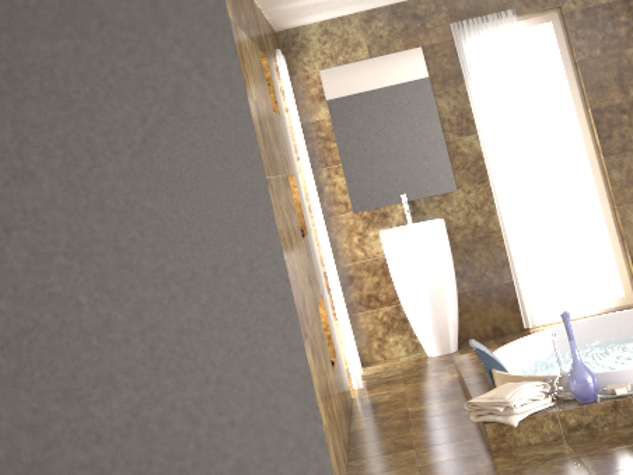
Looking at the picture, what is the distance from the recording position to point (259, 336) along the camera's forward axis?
5.27m

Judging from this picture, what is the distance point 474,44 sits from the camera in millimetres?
8924

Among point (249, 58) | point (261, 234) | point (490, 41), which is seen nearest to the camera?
point (261, 234)

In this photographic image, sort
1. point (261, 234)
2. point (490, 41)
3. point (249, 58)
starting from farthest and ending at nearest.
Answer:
1. point (490, 41)
2. point (249, 58)
3. point (261, 234)

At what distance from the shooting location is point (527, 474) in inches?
213

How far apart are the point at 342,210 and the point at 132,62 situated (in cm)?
399

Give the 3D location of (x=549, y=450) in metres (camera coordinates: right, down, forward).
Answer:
(1.01, 0.91, 5.71)

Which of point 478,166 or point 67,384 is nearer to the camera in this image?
point 67,384

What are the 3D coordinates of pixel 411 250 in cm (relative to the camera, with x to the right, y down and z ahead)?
(64, 7, 860)

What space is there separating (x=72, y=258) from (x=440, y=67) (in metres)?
4.38

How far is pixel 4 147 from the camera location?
5.27m

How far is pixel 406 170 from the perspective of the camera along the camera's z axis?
354 inches

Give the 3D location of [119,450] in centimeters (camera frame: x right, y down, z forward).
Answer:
(-85, 89, 532)

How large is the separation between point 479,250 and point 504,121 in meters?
0.94

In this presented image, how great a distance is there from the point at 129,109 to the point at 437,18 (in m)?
4.22

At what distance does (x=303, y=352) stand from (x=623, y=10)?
476 centimetres

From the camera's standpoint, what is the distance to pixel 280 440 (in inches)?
208

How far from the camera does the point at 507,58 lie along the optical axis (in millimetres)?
8900

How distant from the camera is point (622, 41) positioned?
889cm

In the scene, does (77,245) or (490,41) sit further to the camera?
(490,41)

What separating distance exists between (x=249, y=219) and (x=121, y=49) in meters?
0.93

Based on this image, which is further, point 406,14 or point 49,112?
point 406,14

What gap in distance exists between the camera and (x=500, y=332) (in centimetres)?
906
